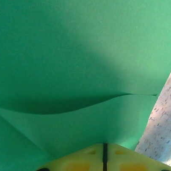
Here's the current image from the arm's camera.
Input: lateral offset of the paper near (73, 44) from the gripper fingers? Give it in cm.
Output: Left: 1.2 cm
